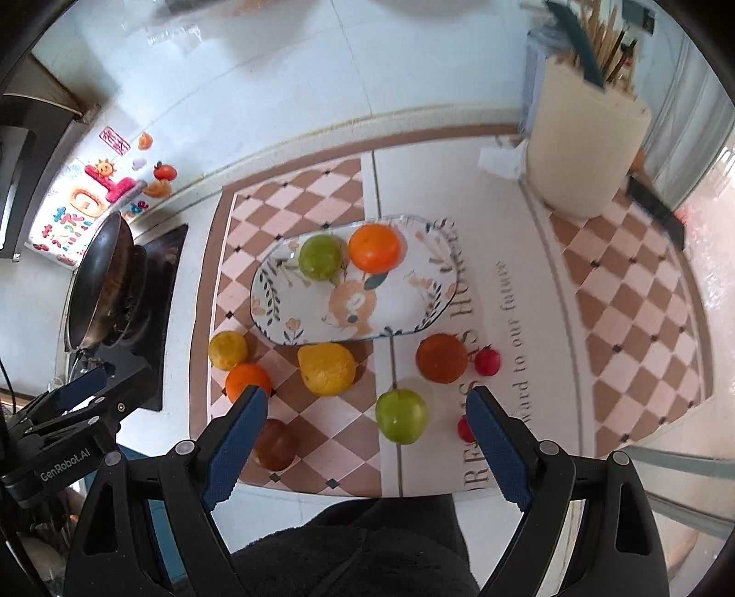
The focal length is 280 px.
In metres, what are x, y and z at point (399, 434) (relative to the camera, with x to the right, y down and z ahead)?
(0.034, 0.122, 0.264)

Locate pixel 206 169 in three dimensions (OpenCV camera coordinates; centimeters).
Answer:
(-33.6, -30.0, 47.3)

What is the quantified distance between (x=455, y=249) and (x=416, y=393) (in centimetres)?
19.2

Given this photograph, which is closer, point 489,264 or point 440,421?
point 440,421

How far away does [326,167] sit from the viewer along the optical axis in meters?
0.457

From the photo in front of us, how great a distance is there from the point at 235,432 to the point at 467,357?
246mm

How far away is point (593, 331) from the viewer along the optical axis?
0.899 feet

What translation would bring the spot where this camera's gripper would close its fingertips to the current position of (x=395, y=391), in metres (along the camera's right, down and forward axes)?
(0.029, 0.045, 0.152)

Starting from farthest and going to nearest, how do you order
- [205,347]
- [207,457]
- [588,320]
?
[205,347] > [588,320] > [207,457]

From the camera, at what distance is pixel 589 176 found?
0.793ft

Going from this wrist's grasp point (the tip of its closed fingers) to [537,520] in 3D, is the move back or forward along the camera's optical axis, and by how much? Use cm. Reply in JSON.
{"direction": "back", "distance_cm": 8.6}

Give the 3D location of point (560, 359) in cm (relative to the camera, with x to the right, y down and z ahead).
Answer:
(23.3, 5.7, 27.9)

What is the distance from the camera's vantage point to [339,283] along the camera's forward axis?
14.59 inches

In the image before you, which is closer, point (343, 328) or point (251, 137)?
point (343, 328)

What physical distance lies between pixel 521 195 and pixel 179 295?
0.617 meters

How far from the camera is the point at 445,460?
281 millimetres

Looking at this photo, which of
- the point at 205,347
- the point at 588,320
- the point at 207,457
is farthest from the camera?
the point at 205,347

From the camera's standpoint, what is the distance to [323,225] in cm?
41.7

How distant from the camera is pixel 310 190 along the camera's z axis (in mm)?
448

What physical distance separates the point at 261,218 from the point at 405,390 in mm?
377

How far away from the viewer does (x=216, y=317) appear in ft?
1.378

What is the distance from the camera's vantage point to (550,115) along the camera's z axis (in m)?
0.227

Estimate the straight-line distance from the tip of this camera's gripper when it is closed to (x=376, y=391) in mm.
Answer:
205

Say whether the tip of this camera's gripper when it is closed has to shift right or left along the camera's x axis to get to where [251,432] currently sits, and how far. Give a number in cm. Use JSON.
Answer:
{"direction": "left", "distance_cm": 4.4}

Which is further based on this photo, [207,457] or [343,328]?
[343,328]

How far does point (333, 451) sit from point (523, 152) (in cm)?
49.6

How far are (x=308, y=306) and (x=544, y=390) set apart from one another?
12.41 inches
